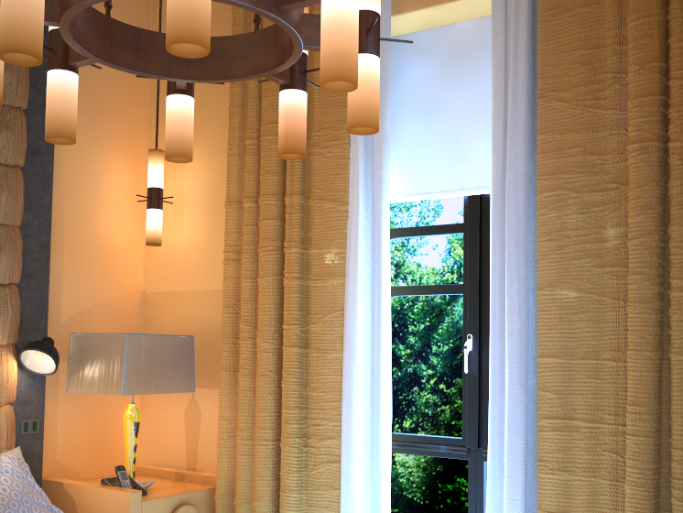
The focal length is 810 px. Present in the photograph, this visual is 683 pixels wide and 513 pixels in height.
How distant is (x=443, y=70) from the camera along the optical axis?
4.12m

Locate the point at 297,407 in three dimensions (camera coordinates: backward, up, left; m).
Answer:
(-3.87, -0.72, 0.21)

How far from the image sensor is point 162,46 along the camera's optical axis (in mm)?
2399

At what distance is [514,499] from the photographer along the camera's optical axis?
3.28 meters

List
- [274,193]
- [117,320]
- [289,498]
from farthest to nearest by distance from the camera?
[117,320] > [274,193] > [289,498]

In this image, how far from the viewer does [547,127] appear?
3.40 m

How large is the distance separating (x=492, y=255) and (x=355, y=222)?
0.69 meters

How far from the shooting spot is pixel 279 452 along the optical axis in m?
3.96

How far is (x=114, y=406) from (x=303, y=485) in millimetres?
1328

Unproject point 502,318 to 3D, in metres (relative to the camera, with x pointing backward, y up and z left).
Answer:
(-3.48, -0.27, -0.69)

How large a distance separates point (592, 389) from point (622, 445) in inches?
9.4

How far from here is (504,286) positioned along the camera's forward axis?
11.5 feet

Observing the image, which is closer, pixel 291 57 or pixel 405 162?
pixel 291 57

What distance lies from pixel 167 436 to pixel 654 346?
108 inches

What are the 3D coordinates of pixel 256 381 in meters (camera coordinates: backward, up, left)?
(-3.99, -0.62, 0.42)

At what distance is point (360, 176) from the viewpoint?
388 cm

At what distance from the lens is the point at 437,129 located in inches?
161

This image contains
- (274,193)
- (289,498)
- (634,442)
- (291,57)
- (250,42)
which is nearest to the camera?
(291,57)

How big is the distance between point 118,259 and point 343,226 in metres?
1.50

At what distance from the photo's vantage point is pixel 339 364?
151 inches

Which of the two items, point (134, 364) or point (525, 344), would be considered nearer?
point (525, 344)

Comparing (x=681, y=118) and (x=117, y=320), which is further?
(x=117, y=320)

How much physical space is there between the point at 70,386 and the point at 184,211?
121cm
